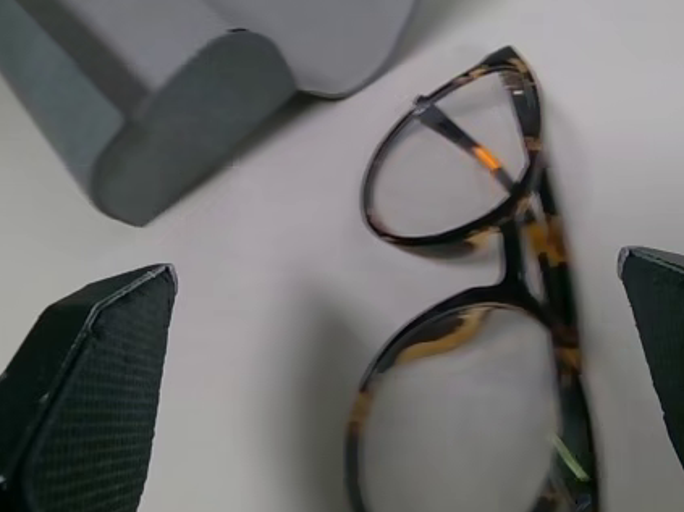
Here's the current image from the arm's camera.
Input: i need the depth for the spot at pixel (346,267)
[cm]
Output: roughly 15.4 centimetres
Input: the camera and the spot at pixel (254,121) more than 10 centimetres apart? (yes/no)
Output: yes
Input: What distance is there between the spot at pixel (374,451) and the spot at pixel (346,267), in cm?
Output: roughly 4.5 centimetres
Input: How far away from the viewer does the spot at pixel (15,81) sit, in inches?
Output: roughly 6.8 inches
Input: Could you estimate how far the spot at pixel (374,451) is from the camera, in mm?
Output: roughly 129 millimetres
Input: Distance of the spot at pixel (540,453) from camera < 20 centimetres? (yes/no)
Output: yes
